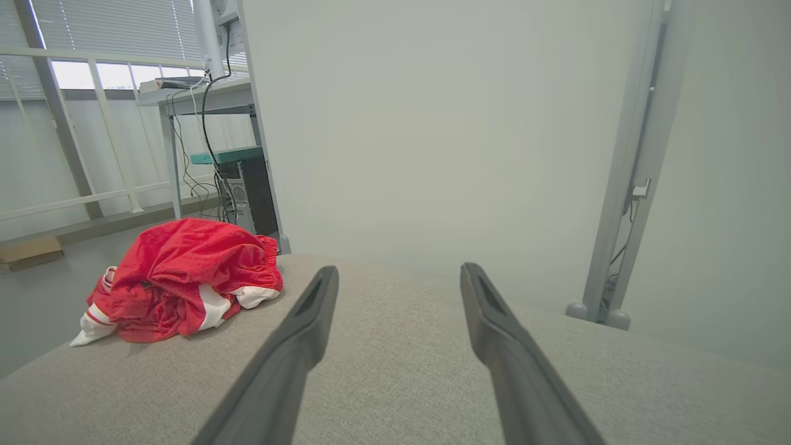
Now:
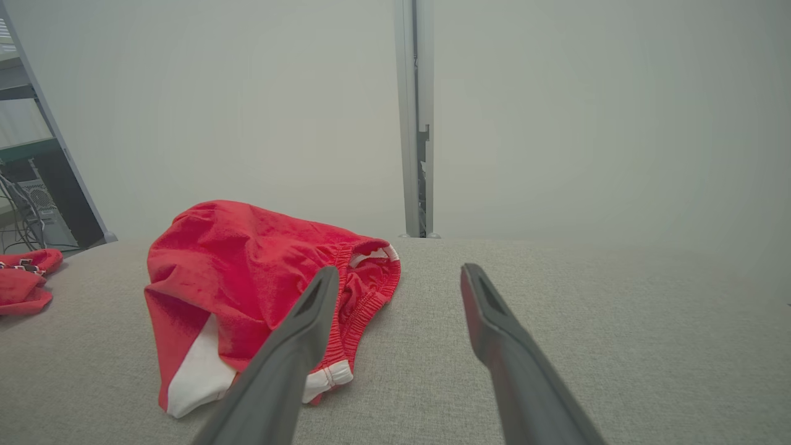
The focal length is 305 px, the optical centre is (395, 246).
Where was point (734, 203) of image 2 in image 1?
out of view
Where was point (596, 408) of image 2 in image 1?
out of view
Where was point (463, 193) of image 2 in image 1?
[681, 274]
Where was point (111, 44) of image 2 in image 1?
[321, 77]
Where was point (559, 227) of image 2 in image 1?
out of view
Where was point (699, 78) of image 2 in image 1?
out of view
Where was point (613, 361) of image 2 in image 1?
out of view
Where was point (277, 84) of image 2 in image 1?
[465, 121]
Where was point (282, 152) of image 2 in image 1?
[453, 191]
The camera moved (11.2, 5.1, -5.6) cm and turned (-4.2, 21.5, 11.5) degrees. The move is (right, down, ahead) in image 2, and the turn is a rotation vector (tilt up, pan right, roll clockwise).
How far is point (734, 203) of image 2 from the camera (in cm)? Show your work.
In image 1: out of view, so can't triangulate
Depth ~ 61.2 cm
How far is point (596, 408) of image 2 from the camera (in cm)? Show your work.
In image 1: out of view, so can't triangulate
Depth ~ 20.0 cm
